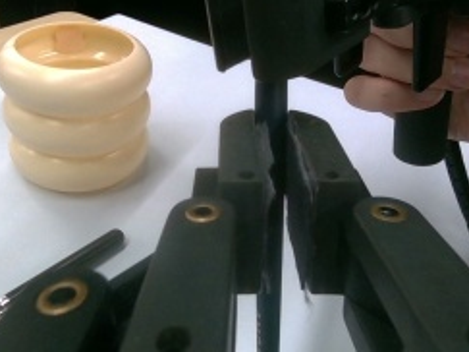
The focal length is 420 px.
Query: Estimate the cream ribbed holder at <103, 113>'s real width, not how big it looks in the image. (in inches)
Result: 3.8 inches.
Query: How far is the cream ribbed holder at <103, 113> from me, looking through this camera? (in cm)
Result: 27.2 centimetres.
